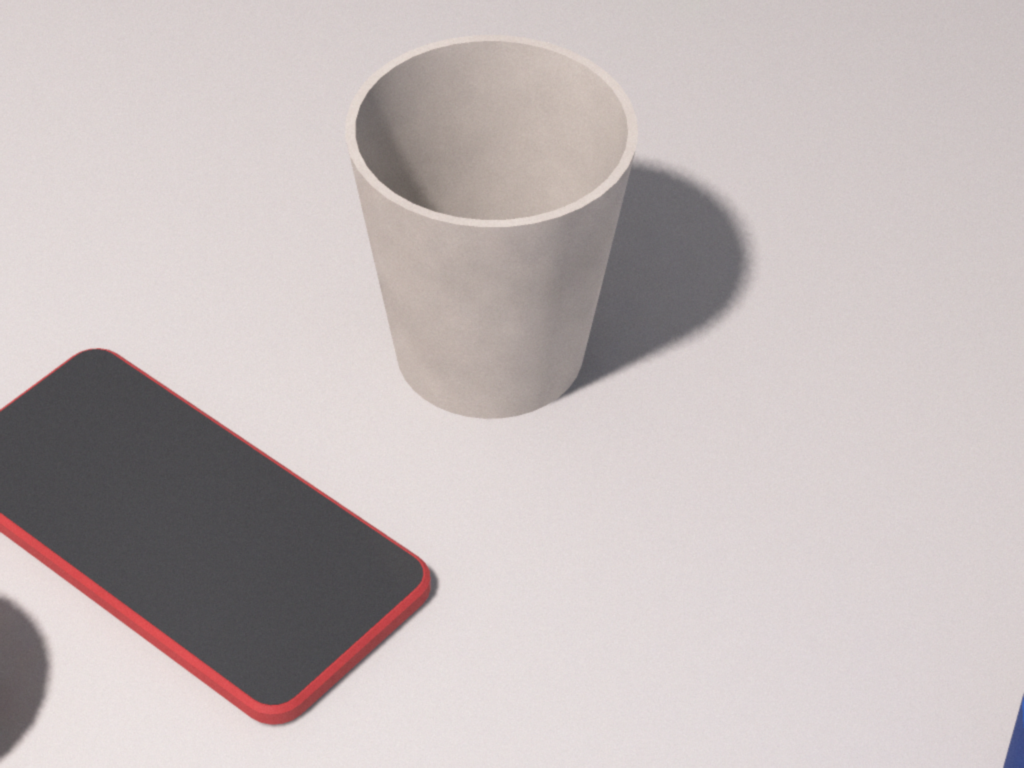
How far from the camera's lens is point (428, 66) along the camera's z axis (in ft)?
2.48

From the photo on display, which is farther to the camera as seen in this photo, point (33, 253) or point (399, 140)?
point (33, 253)

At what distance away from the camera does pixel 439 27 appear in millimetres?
913

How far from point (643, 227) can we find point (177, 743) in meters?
0.26

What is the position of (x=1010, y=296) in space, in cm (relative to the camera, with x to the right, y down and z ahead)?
(16.7, -2.9, 81.9)

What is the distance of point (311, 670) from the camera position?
0.70m

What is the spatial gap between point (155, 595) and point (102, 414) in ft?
0.25

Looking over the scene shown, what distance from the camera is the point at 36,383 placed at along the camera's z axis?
775 millimetres

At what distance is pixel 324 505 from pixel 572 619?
8.4 cm

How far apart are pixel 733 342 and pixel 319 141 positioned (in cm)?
17.2

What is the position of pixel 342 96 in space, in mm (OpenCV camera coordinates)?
(-61, -104, 885)

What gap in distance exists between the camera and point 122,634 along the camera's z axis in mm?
717

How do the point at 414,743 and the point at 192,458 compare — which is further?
the point at 192,458

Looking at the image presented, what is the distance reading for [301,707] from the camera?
69.5 cm

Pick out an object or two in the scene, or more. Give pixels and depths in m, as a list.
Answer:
- phone [197, 536]: 0.733 m

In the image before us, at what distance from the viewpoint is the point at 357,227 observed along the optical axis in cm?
83.8

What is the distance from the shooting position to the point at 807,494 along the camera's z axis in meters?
0.76

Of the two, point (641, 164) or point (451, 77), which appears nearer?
point (451, 77)
